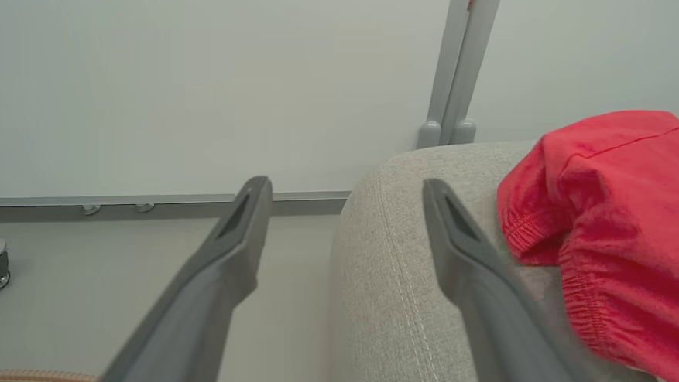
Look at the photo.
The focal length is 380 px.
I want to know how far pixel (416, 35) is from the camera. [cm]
56.7 cm
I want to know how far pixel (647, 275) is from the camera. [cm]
17.9 cm
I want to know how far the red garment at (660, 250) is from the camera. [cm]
17.3 cm
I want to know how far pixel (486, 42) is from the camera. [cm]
58.3 cm
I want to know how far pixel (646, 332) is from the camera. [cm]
18.2 cm
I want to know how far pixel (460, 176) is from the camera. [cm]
34.7 cm
